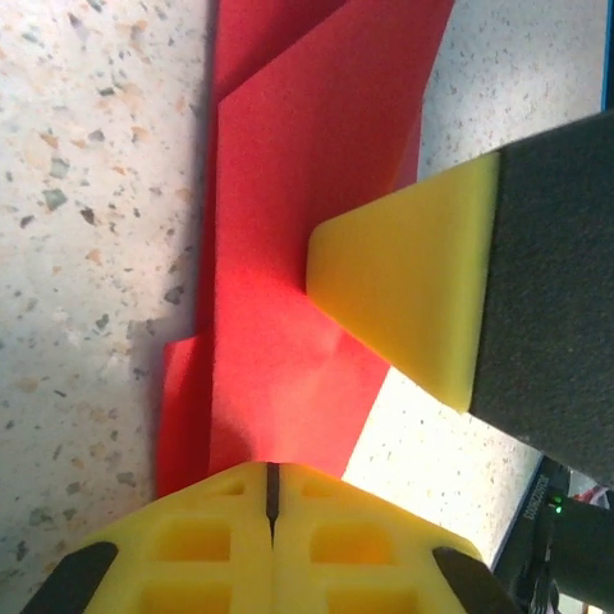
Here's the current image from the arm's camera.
- How far away from the viewer does the red sheet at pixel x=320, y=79 sit, in centimeters? Roughly is fine.
= 10
- From the jaws, how far left or right is the red sheet, in centimeters? Roughly is fine. Use signs: + is right.
= 1
